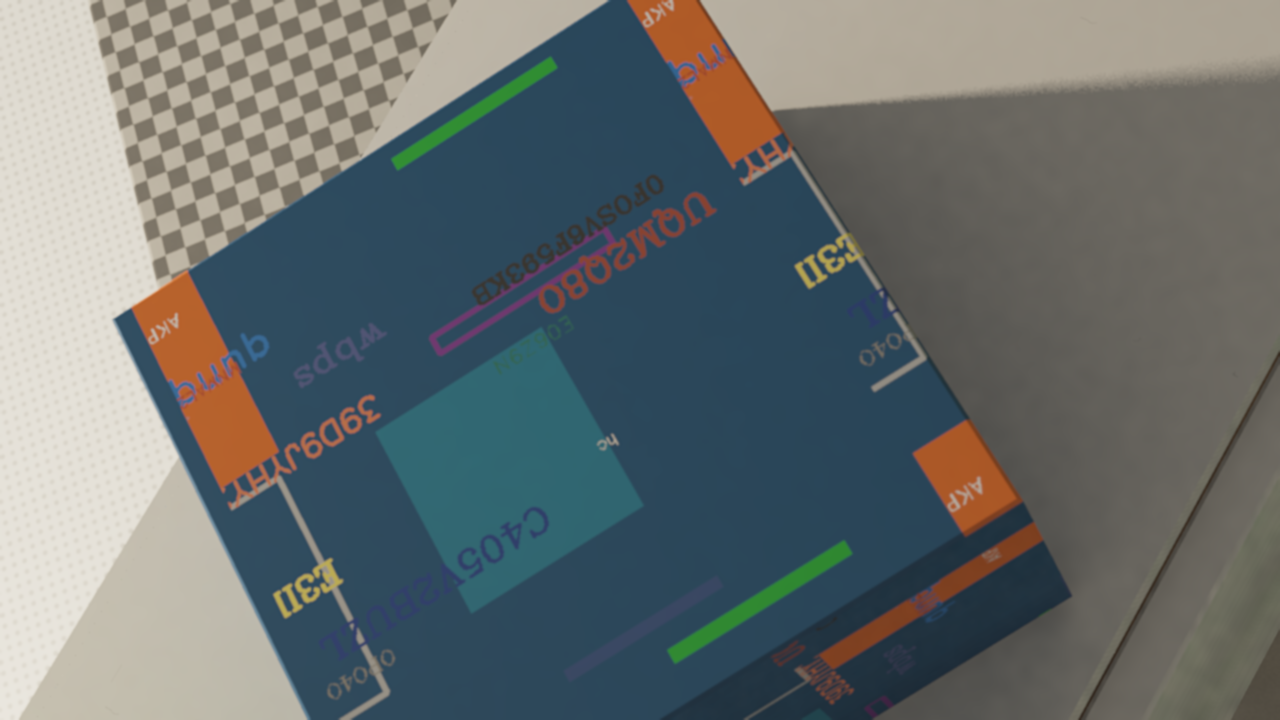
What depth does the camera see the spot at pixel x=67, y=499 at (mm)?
1942 mm
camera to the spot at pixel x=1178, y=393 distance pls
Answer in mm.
545 mm
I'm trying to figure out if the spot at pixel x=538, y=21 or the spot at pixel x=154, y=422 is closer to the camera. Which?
the spot at pixel x=538, y=21
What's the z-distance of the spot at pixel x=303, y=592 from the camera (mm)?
498 mm
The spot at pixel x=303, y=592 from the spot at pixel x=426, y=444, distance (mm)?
37 mm
